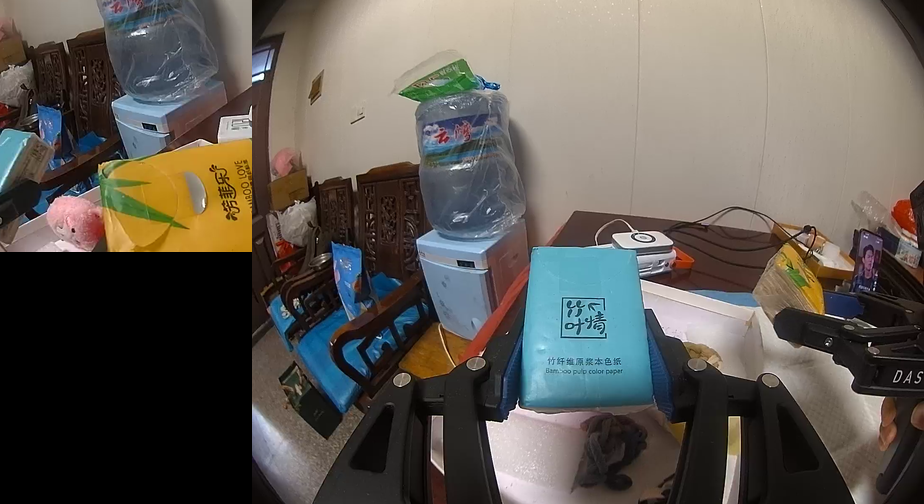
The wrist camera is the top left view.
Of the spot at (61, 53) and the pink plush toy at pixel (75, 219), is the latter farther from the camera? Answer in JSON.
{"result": false}
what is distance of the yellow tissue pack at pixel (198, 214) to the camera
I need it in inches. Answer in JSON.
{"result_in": 3.8}
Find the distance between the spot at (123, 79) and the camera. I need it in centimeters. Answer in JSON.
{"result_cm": 79.3}
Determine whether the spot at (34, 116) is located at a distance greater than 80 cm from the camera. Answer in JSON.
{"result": true}
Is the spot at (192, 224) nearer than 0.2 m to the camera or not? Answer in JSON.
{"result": true}
